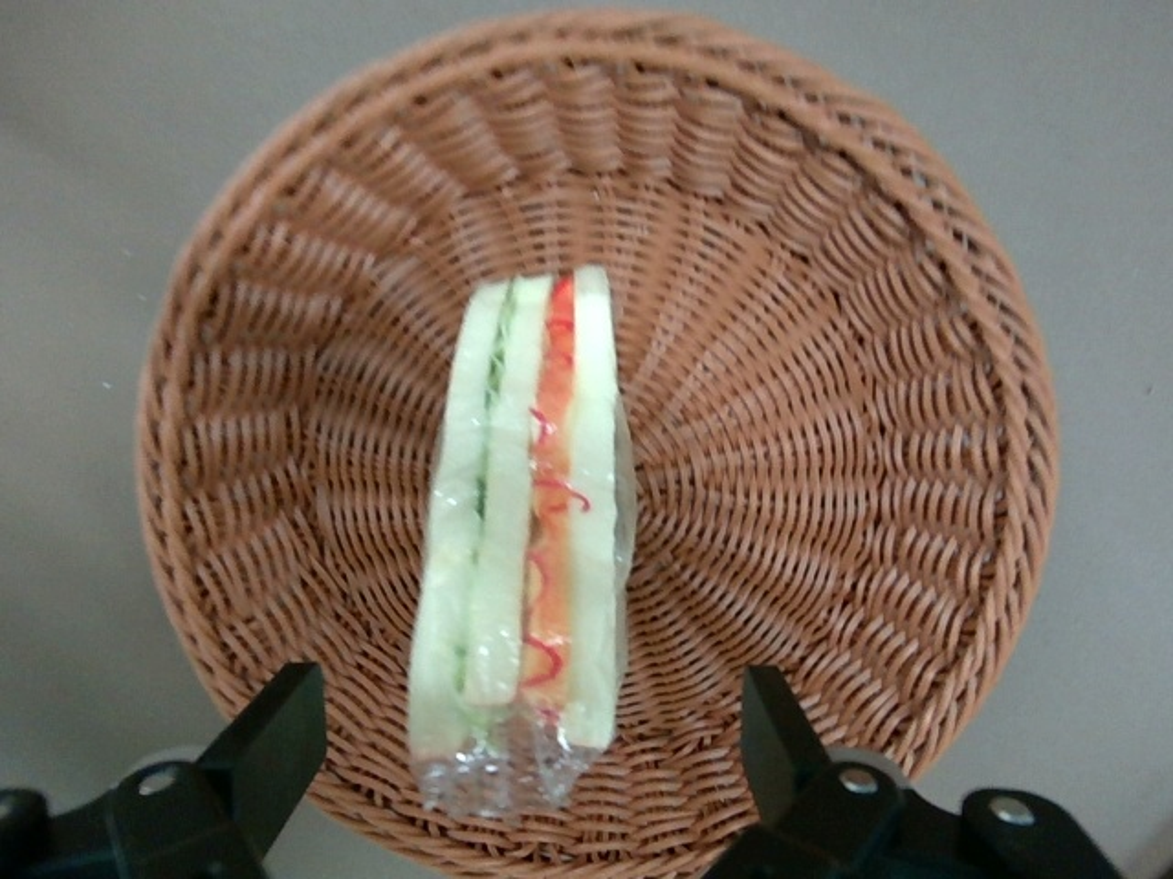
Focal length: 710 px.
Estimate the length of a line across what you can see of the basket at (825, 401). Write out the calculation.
Actual span ≈ 29.0 cm
Opposite edges: (180, 635), (1003, 254)
Span in the image = √((1003 - 180)² + (635 - 254)²) = 907 px
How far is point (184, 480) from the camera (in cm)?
23.6
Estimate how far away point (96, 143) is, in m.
0.261
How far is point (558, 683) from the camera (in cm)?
16.6
